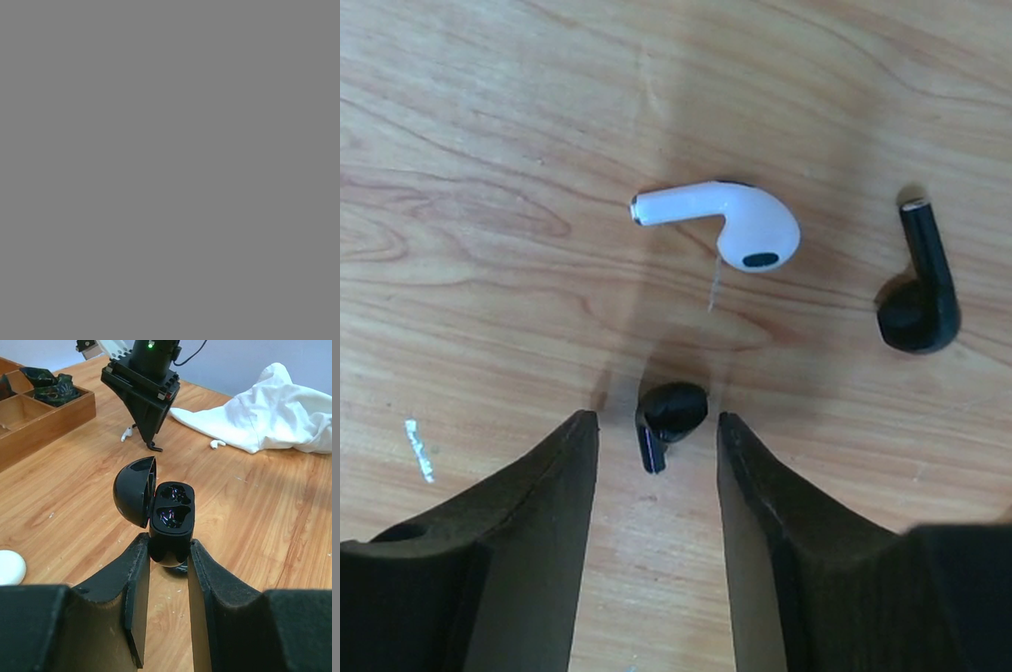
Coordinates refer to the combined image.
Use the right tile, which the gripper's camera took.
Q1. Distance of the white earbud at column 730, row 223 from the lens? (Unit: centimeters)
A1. About 11 cm.

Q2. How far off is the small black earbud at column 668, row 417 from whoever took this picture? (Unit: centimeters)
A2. About 14 cm.

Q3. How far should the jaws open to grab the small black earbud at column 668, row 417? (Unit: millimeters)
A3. About 14 mm.

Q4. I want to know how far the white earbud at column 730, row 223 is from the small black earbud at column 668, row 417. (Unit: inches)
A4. About 2 in.

